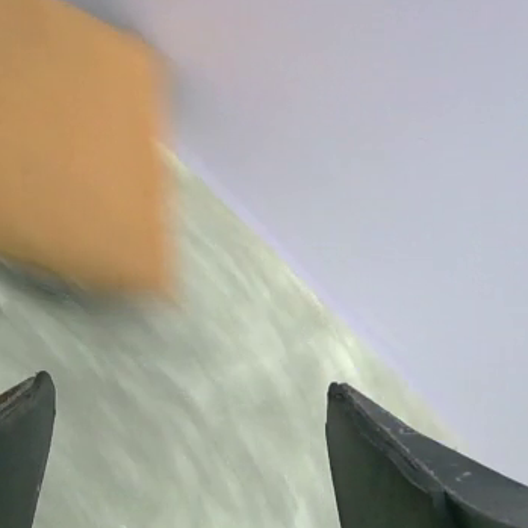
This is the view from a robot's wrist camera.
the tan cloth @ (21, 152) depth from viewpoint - 38.6 centimetres
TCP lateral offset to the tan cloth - left by 12.2 centimetres
